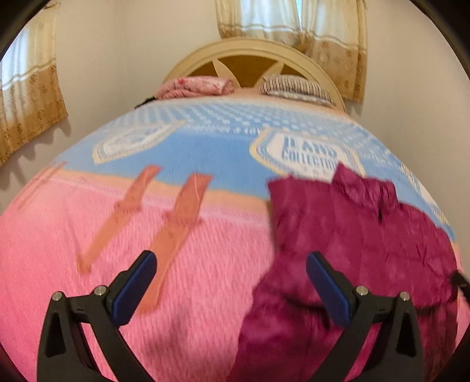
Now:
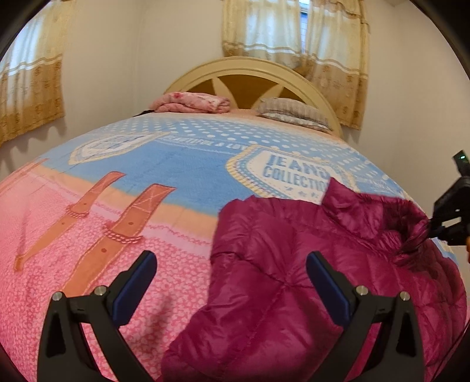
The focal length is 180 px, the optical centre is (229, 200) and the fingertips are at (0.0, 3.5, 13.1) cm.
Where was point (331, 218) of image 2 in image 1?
[341, 194]
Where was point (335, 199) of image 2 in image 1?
[343, 179]
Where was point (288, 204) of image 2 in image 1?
[309, 183]
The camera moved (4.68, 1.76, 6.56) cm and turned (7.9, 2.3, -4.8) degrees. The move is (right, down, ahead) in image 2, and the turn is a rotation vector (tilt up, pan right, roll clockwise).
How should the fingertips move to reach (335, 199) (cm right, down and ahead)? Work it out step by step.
Match in image 1: (343, 179)
Lens distortion: too large to triangulate
Estimated depth ≈ 24.7 cm
Right of the camera ≈ 16.5 cm
Down from the camera ≈ -0.1 cm
From the fingertips = (right, down, depth) - fingertips = (16.5, -0.1, 24.7) - (0.0, 3.5, 13.1) = (16.5, -3.6, 11.6) cm
Is that point where the fingertips would close? no
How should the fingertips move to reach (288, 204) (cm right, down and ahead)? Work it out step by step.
Match in image 1: (309, 183)
Lens distortion: too large to triangulate
Estimated depth ≈ 22.9 cm
Right of the camera ≈ 7.7 cm
Down from the camera ≈ 0.5 cm
From the fingertips = (right, down, depth) - fingertips = (7.7, 0.5, 22.9) - (0.0, 3.5, 13.1) = (7.7, -3.0, 9.8) cm
Is that point where the fingertips would close? no
